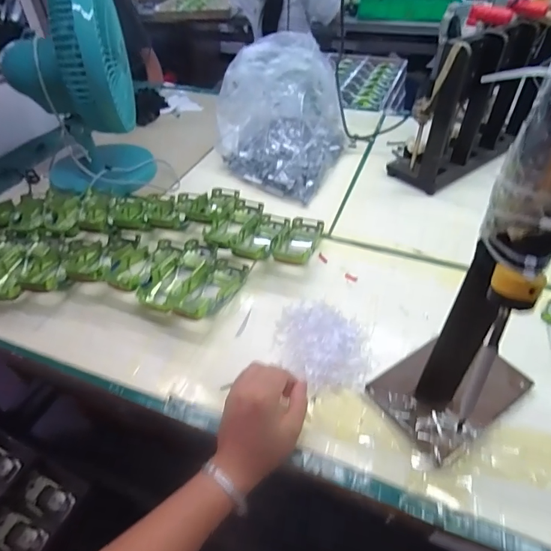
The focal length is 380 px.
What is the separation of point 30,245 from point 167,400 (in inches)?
13.70

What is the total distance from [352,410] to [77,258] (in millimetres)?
412

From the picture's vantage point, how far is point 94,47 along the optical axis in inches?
20.97

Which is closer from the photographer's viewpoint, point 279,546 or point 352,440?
point 352,440

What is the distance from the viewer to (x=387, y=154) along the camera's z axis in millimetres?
792

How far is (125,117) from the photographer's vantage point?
2.097 feet

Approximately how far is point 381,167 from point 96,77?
20.19 inches

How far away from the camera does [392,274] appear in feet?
1.80

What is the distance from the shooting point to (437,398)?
0.38m

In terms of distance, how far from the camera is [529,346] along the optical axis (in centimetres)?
45.3

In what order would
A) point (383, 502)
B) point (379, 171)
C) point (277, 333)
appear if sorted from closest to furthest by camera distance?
1. point (383, 502)
2. point (277, 333)
3. point (379, 171)

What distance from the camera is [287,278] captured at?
544 millimetres

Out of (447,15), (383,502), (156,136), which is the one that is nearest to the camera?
(383,502)

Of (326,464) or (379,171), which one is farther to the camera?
(379,171)

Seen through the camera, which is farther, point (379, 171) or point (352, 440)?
point (379, 171)

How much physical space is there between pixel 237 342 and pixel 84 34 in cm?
46.9

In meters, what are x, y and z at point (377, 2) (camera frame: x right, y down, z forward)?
(0.523, -1.404, 1.959)

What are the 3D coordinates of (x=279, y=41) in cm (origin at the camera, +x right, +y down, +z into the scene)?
(0.7, -42.8, 69.5)

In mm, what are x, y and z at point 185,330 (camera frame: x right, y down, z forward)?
(-113, 69, 481)

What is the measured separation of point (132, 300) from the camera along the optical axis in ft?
1.69

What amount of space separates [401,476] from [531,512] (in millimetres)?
110

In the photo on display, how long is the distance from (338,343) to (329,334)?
15 millimetres

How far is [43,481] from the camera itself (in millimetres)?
805
